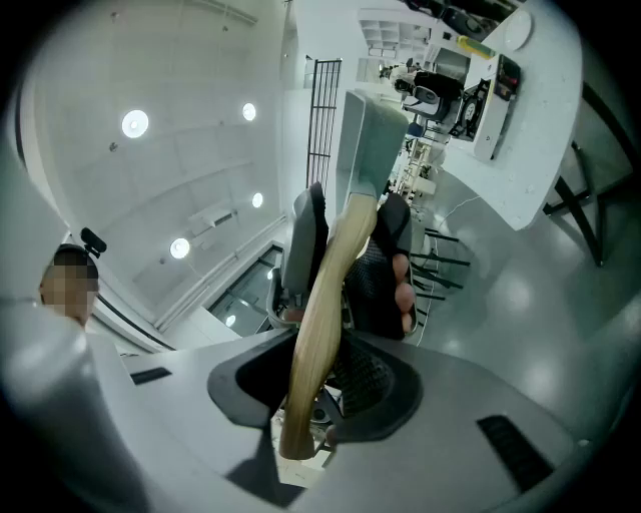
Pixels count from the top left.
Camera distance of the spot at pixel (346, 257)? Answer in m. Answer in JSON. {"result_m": 0.091}
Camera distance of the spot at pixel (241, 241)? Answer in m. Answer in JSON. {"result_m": 3.811}
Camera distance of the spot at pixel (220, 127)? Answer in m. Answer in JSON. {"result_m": 2.094}
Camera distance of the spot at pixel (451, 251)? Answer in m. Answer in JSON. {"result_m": 1.595}
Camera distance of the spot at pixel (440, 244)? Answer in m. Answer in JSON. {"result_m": 1.908}
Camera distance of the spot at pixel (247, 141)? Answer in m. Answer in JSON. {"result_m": 2.789}
